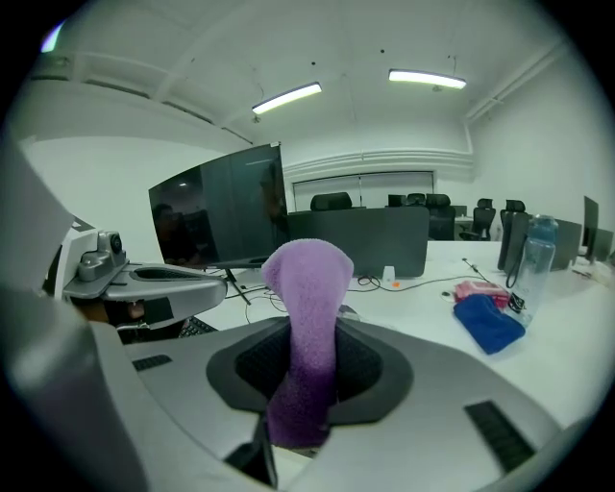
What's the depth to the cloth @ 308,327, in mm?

84 millimetres

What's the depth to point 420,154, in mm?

2171 millimetres

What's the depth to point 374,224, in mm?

438 millimetres

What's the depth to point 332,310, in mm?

93 millimetres

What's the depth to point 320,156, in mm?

2921 millimetres

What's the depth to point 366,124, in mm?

2357 millimetres

